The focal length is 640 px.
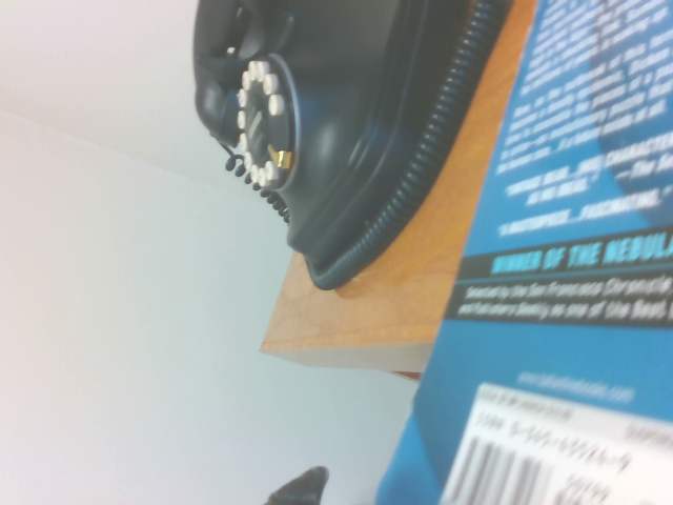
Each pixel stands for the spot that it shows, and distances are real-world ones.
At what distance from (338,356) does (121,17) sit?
3.234ft

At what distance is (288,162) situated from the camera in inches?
14.61

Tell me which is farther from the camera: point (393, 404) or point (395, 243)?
point (393, 404)

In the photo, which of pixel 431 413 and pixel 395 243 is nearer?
pixel 431 413

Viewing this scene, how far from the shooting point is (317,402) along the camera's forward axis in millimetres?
1671

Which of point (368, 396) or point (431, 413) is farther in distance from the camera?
point (368, 396)

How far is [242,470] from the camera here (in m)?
1.577

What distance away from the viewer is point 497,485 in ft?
0.385

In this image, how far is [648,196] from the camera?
108 millimetres

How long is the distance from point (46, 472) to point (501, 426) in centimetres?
156.5

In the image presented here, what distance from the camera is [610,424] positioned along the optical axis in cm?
9.8

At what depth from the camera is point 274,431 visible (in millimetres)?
1622

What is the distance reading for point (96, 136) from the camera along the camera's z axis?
1.653 meters

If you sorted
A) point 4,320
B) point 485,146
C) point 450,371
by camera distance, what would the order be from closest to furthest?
1. point 450,371
2. point 485,146
3. point 4,320

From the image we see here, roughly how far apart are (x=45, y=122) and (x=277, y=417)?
0.959m

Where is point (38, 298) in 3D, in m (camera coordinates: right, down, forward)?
(-0.712, 0.124, 1.528)

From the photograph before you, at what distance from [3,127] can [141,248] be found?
450mm

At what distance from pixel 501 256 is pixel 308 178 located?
9.48 inches

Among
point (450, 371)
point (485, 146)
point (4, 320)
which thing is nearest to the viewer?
point (450, 371)

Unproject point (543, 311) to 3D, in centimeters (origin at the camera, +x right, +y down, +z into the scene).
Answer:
(4.0, 1.3, 12.4)

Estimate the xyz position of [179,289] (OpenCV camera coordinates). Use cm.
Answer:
(-41.0, 11.3, 165.0)

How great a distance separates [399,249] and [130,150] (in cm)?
148.7

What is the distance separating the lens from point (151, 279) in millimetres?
1635
